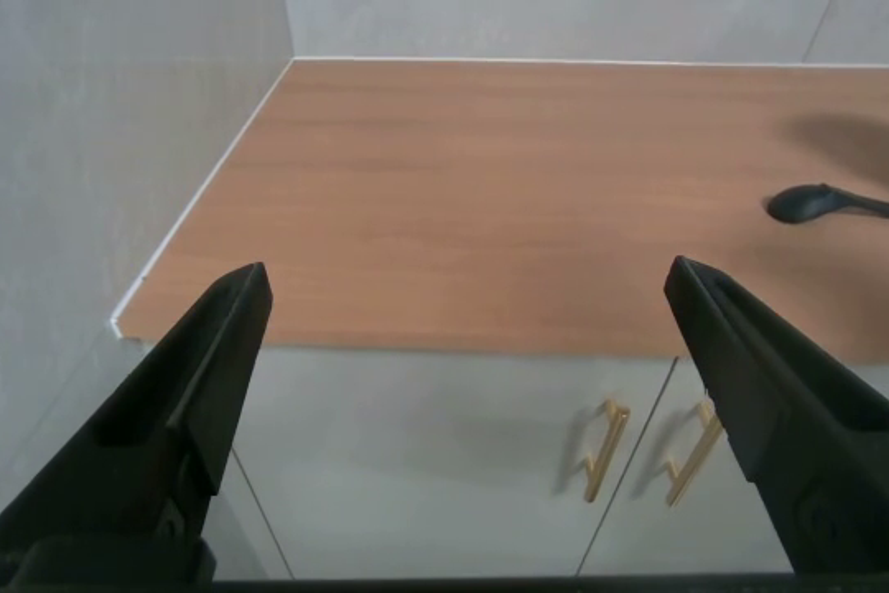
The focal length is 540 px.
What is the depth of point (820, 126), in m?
0.66
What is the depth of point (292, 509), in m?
0.63
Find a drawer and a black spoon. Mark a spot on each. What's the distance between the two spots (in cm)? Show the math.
Drawer: at (412, 450), depth ≈ 51.5 cm
Black spoon: at (804, 203), depth ≈ 49.3 cm
Gap in the image plane ≈ 42.9 cm
Depth gap = 51.5 - 49.3 = 2.2 cm
Total distance = sqrt(gap in the image plane^2 + depth gap^2) = sqrt(42.9^2 + 2.2^2) = 43.0 cm
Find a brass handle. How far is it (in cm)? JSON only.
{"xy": [618, 412], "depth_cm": 45.0}
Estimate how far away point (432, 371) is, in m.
0.42
